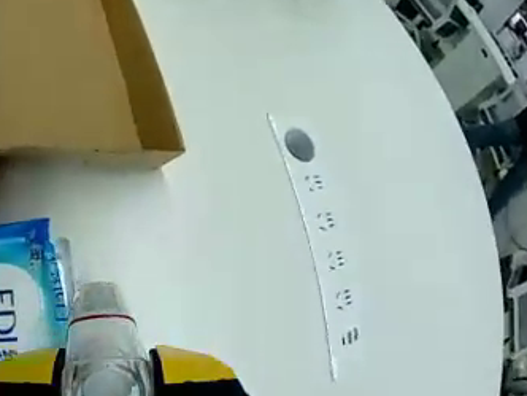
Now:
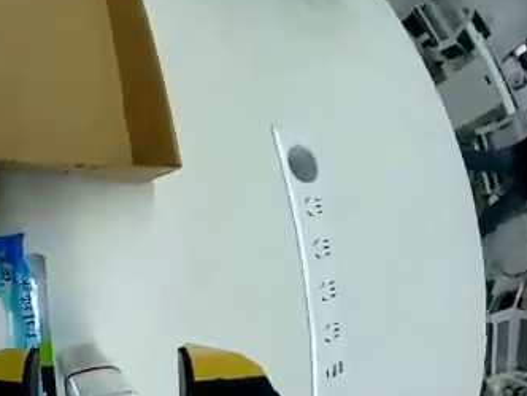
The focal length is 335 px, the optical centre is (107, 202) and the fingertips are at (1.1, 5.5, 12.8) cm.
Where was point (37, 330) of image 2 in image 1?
[65, 302]
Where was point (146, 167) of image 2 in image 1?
[155, 152]
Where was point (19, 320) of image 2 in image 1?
[50, 293]
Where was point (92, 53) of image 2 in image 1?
[96, 59]
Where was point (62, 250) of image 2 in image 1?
[85, 233]
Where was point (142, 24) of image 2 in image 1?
[137, 29]
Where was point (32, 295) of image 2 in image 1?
[60, 270]
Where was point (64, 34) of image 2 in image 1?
[70, 45]
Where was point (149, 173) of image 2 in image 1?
[157, 159]
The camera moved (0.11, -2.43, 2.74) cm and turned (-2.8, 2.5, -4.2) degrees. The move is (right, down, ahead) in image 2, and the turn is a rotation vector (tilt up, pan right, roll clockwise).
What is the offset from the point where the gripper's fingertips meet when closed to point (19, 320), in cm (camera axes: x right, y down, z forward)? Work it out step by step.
In image 1: (50, 293)
Lens distortion: too large to triangulate
Estimated depth ≈ 18.8 cm
Right of the camera ≈ -5.3 cm
Down from the camera ≈ 7.1 cm
Offset = (right, down, depth) − fingertips = (-5.3, 7.1, 18.8) − (1.1, 5.5, 12.8) = (-6.4, 1.6, 6.0) cm
Between the fingers? no
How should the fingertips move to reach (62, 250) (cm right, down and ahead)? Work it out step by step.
In image 1: (85, 233)
Lens distortion: small
Corrected for the turn = (85, 233) rotated by (2.8, -2.5, 4.2) degrees = (69, 214)
Shift in y = 214 − 250 = -36 px
Pixels from centre = 214 − 202 = 12 px
Depth = (focal length × move down − pixels from centre × move ahead) / shift = (335 × (-2.43) − 12 × 2.74) / (-36) = (-814.05 − 32.88) / (-36) = -846.93 / (-36) = 23.5 cm
Right of the camera = (x − centre x) × depth / focal length = (62 − 107) × 23.5 / 335 = -3.2 cm
Down from the camera = (y − centre y) × depth / focal length = (250 − 202) × 23.5 / 335 = 3.4 cm
Offset = (right, down, depth) − fingertips = (-3.2, 3.4, 23.5) − (1.1, 5.5, 12.8) = (-4.3, -2.1, 10.7) cm
Between the fingers? no
